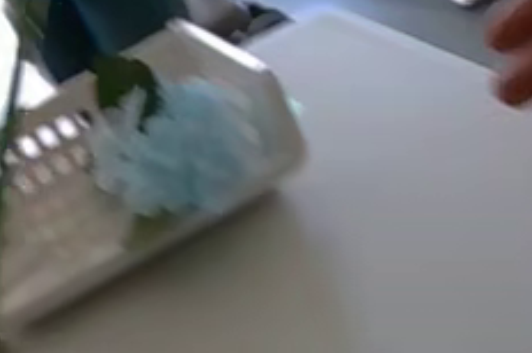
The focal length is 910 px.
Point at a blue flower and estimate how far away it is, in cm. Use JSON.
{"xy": [196, 143], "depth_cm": 82.7}
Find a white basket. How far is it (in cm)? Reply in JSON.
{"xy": [58, 234], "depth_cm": 99.7}
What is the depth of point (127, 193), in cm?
82.5
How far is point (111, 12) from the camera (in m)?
1.427
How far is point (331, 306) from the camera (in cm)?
74.5
